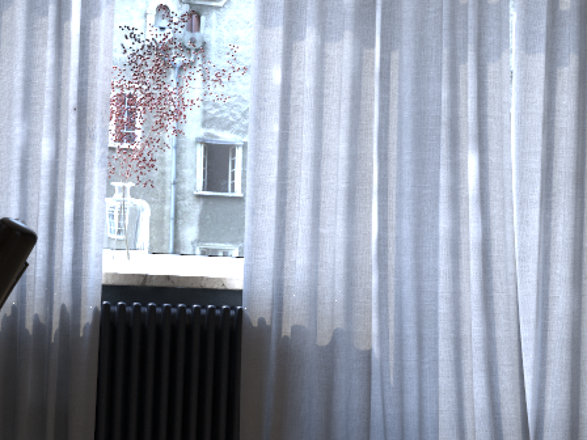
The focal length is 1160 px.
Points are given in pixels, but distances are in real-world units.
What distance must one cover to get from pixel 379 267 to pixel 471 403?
53 centimetres

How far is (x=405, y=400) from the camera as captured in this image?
12.1 ft

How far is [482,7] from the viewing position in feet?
12.5

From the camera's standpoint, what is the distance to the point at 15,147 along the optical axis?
3.46 m

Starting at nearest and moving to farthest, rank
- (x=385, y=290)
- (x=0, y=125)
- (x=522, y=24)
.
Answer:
(x=0, y=125) < (x=385, y=290) < (x=522, y=24)

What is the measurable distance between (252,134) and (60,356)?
90cm

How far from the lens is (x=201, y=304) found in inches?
147

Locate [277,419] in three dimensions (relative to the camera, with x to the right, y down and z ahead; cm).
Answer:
(-5, 62, 355)

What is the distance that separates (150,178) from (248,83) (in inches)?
18.9

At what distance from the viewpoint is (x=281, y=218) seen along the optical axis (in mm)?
3598

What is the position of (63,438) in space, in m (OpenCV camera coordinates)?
(-0.69, 0.65, 3.46)

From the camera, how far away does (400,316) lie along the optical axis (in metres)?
3.68

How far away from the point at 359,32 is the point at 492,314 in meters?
1.00

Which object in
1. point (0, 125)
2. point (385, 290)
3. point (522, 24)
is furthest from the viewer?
point (522, 24)

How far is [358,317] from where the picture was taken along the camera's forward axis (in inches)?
143

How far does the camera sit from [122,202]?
3670 mm

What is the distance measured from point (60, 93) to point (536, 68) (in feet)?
5.12

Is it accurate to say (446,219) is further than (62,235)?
Yes

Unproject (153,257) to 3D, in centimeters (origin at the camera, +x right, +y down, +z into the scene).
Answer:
(-47, 13, 390)

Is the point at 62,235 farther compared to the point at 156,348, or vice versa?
the point at 156,348

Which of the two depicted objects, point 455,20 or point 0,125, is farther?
point 455,20

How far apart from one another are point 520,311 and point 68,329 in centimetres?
146

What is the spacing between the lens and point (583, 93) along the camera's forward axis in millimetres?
3894
